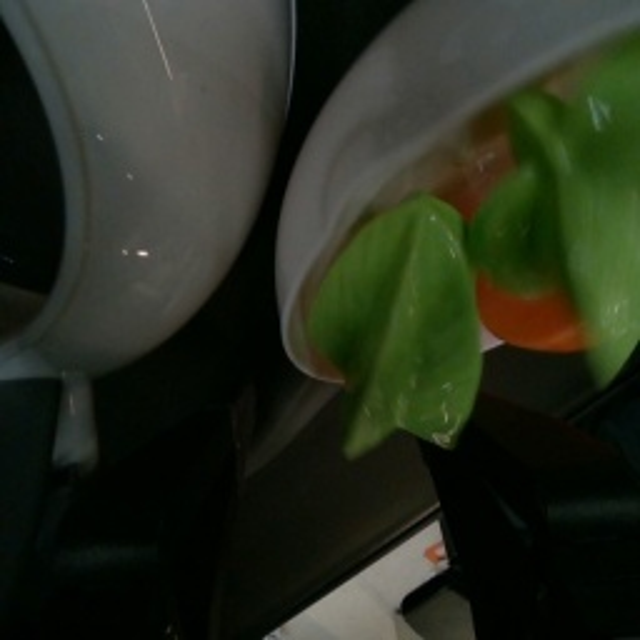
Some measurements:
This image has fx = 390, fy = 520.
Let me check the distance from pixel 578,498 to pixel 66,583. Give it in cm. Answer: About 9.3 cm
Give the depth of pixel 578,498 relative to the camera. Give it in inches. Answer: About 2.8 in
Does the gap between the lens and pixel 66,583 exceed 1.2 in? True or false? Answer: True
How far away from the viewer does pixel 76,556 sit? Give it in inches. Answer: About 2.7 in
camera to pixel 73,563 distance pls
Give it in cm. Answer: About 6.8 cm
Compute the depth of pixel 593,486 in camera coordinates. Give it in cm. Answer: About 7.2 cm
